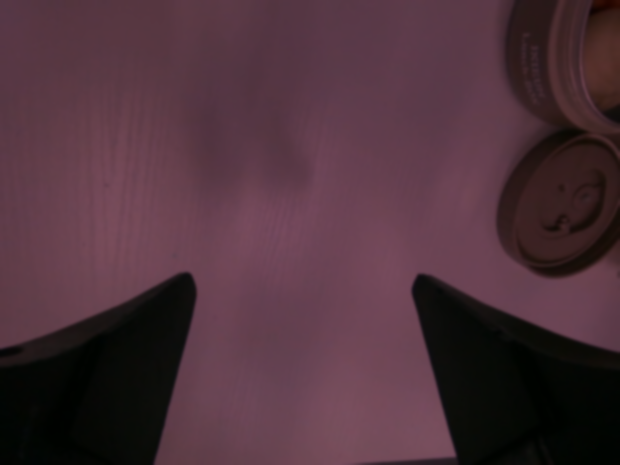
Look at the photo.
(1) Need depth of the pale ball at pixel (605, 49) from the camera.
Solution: Around 8.3 inches.
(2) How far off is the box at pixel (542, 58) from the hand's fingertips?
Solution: Around 7.5 inches to the box at pixel (542, 58).
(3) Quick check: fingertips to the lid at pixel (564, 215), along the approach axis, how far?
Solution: Approximately 4.9 inches.
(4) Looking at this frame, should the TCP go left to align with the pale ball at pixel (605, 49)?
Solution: no
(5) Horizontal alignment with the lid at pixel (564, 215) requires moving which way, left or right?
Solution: Going by the photo, right.
